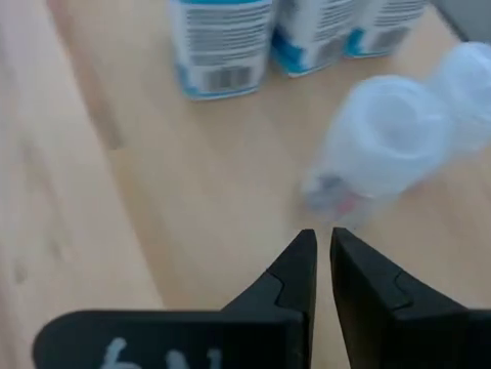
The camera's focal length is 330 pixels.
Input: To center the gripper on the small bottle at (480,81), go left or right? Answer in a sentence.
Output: Compared with the jaws, the small bottle at (480,81) is off to the right.
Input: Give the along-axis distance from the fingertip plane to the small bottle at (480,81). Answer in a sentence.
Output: The forward offset of the small bottle at (480,81) from the gripper's fingertips along the gripper's pointing direction is 17 mm.
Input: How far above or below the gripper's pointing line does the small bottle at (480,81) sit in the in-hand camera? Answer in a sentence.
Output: Measured in the wrist cam image, the small bottle at (480,81)'s vertical distance from the end effector's aim line is 50 mm up.
